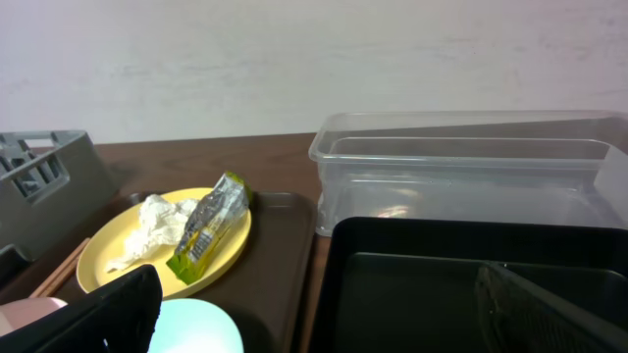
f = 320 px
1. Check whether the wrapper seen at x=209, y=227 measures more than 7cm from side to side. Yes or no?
No.
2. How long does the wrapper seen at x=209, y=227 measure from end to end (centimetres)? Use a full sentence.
Measured end to end, the wrapper seen at x=209, y=227 is approximately 12.3cm.
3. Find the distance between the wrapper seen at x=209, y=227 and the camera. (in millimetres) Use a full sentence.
Looking through the camera, the wrapper seen at x=209, y=227 is about 327mm away.
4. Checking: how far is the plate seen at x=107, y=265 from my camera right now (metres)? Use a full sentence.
From where the picture was taken, the plate seen at x=107, y=265 is about 0.337m away.
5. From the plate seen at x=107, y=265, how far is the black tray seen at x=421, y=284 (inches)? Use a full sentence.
The direct distance between the plate seen at x=107, y=265 and the black tray seen at x=421, y=284 works out to 12.7in.
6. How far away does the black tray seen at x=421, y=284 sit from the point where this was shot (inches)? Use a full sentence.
From where the picture was taken, the black tray seen at x=421, y=284 is about 11.5in away.
